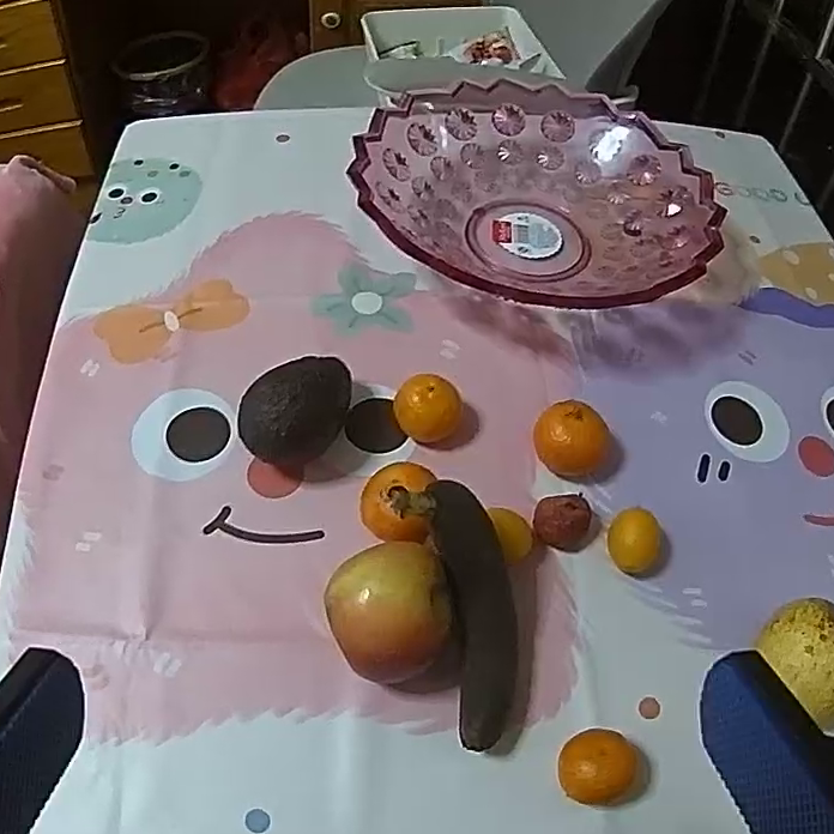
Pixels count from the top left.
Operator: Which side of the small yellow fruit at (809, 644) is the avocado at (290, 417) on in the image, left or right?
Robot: Left.
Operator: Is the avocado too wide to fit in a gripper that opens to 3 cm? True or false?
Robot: True.
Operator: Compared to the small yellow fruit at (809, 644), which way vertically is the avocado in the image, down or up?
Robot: Up.
